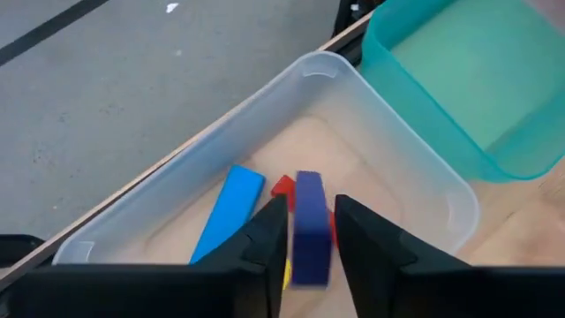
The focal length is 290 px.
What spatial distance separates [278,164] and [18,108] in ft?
4.492

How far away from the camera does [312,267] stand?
8.1cm

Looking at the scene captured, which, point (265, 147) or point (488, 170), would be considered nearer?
point (488, 170)

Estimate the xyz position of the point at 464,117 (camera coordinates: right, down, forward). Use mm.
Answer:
(139, -35, 218)

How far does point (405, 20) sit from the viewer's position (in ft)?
0.666

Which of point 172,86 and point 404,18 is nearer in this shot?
point 404,18

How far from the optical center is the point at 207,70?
3.688ft

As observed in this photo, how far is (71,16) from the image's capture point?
117.4 centimetres

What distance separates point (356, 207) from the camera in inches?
3.60

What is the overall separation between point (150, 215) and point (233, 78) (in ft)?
3.318

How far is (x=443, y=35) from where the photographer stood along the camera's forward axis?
0.231 meters

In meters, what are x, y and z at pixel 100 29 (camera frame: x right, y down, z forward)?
(-0.759, -0.544, 1.162)

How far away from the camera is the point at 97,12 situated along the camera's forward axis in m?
1.177

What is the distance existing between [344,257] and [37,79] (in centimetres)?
147.3

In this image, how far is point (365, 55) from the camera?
0.184 meters

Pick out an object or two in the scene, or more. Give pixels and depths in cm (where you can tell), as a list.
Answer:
- dark blue bar (308, 224): 8.3 cm
- light blue bar (228, 212): 18.7 cm
- clear bin (387, 140)

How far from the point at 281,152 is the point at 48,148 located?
1.225 m

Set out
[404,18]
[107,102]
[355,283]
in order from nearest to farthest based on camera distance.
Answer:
[355,283] → [404,18] → [107,102]
